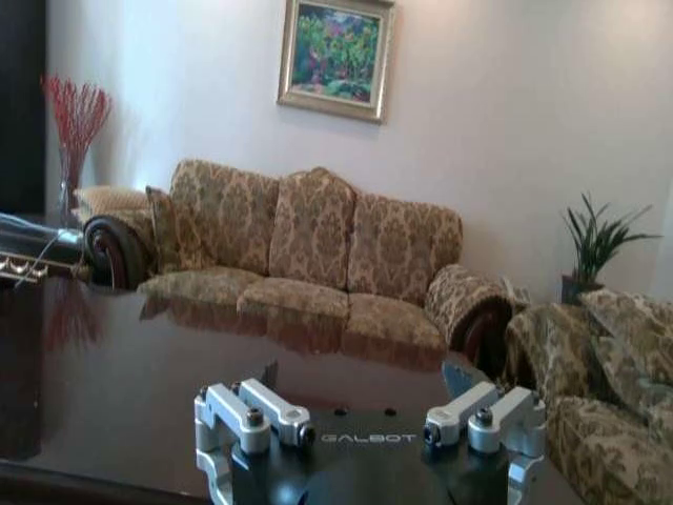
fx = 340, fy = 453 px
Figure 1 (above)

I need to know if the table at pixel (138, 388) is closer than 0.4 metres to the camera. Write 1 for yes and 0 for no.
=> 0
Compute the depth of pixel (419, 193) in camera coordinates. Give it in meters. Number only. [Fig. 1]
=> 2.63
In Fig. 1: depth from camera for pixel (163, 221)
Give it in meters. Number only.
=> 1.95
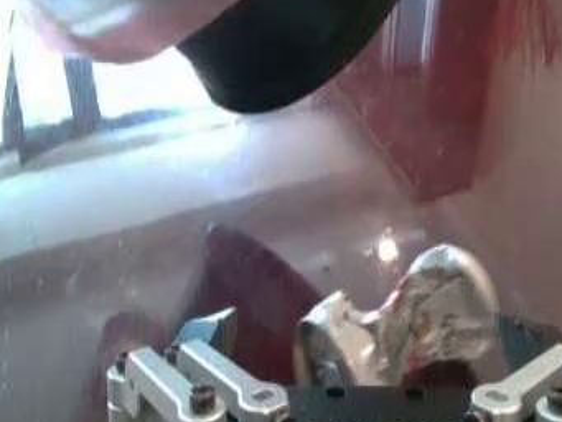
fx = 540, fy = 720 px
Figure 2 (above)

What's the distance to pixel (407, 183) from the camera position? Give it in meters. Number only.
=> 0.46
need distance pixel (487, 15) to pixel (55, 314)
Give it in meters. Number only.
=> 0.65
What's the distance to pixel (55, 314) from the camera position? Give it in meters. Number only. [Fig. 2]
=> 0.37
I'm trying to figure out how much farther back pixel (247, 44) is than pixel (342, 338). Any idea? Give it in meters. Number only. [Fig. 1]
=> 1.23
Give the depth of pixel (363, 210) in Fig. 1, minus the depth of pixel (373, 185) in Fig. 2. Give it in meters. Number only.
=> 1.91
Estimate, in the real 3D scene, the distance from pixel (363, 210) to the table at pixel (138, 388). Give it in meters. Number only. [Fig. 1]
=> 1.76
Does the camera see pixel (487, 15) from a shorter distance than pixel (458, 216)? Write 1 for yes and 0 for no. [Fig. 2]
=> 0
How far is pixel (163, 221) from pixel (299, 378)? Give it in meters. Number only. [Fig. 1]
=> 1.38
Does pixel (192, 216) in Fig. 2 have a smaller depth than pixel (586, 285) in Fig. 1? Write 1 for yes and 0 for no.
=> 1
